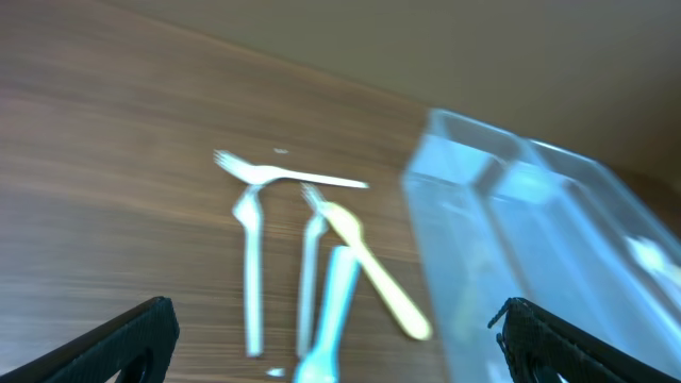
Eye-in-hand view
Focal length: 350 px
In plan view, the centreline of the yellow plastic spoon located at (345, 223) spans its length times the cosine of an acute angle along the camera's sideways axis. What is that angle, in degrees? 54 deg
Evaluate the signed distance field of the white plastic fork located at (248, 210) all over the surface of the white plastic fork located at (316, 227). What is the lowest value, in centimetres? 2.4 centimetres
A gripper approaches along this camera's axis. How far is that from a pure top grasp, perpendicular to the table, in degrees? 51 deg
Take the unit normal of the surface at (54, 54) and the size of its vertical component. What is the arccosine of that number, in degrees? 0 deg
